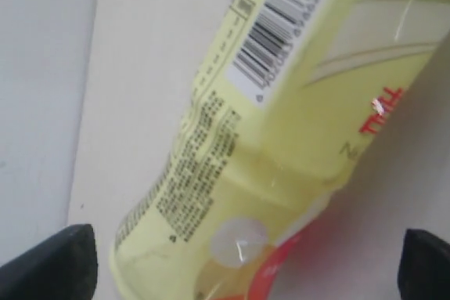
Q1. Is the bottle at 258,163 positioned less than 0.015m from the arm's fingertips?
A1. nope

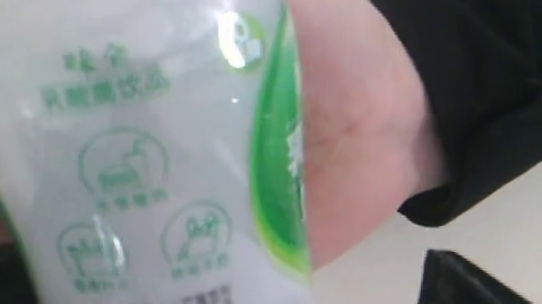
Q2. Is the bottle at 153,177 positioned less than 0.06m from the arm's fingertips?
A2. yep

